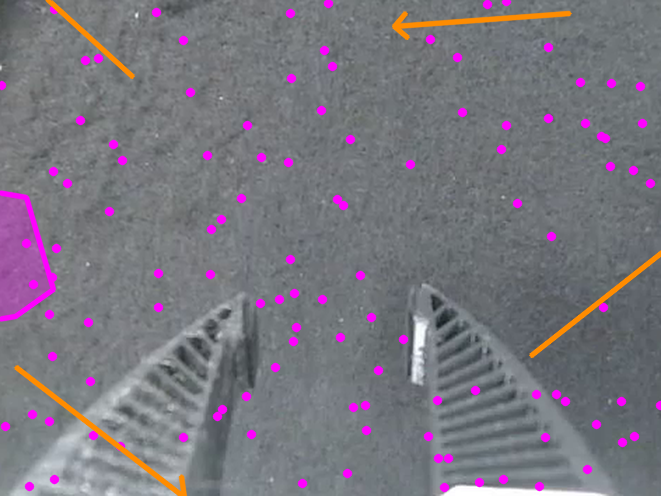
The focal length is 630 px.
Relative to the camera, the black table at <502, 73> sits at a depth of 19.9 cm.
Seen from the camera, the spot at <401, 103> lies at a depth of 19.8 cm.
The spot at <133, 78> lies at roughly 20.4 cm from the camera.
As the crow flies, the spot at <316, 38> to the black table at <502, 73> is 6.0 cm.
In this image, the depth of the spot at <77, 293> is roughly 18.9 cm.
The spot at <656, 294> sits 18.2 cm from the camera.
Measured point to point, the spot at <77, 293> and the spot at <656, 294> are 16.7 cm apart.
